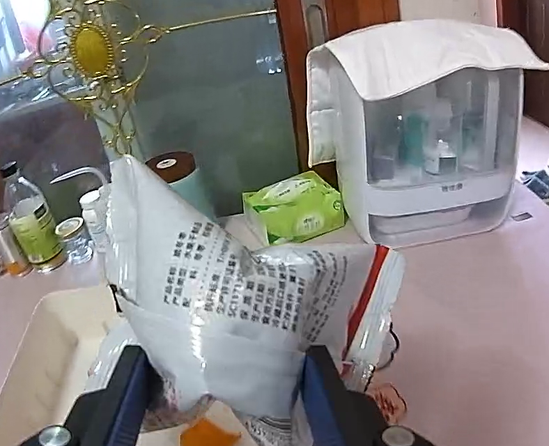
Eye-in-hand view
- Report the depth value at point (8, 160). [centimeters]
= 65.8
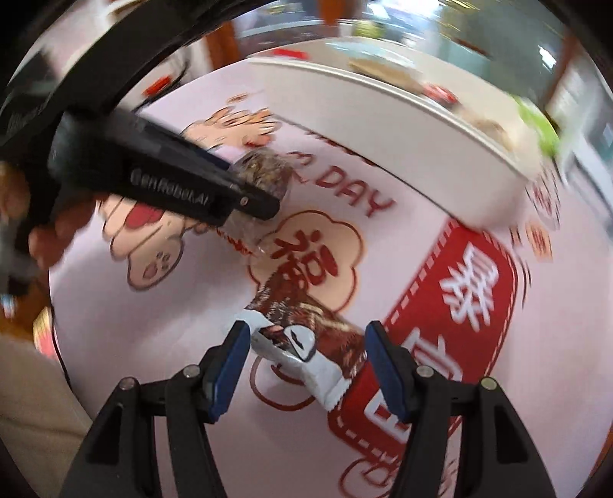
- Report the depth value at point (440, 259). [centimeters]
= 16.6
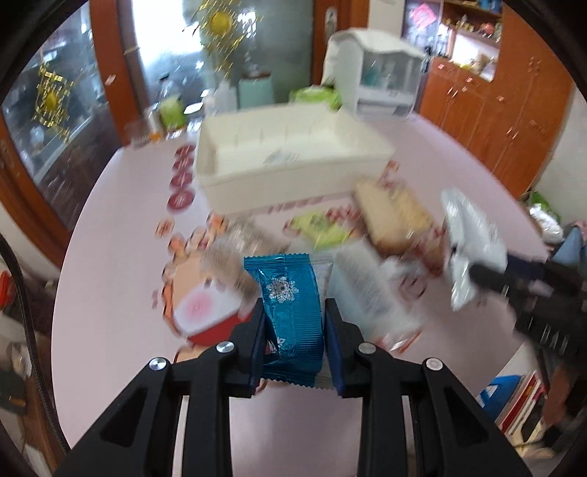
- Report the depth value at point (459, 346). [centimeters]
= 22.8
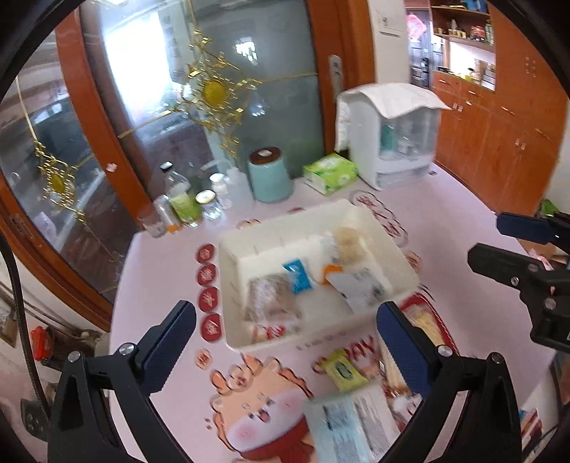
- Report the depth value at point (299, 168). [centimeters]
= 71.9
